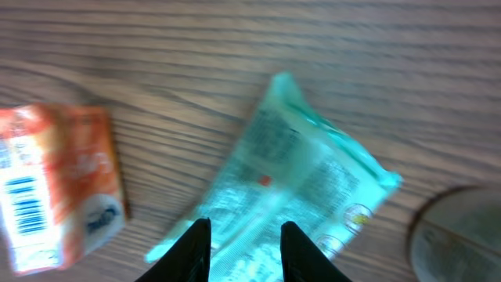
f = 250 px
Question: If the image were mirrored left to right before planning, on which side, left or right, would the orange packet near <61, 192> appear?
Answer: Right

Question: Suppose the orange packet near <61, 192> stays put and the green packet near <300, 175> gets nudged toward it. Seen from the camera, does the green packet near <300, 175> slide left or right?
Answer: Left

